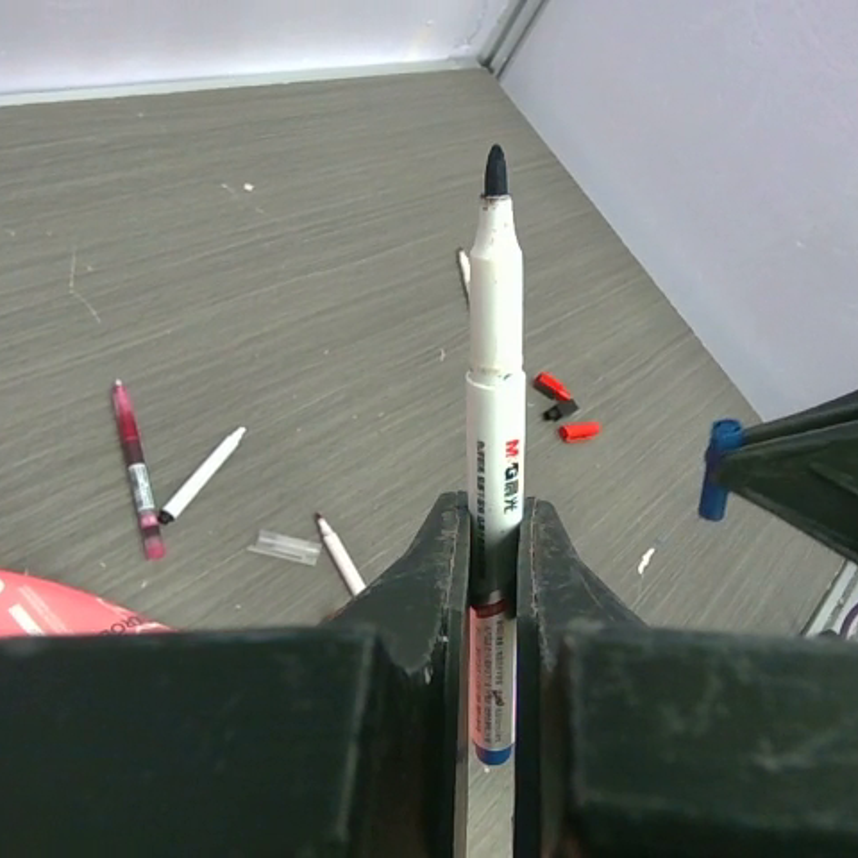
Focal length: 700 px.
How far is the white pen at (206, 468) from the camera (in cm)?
45.2
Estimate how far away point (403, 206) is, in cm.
65.8
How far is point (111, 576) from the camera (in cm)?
39.5
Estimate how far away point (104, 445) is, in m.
0.42
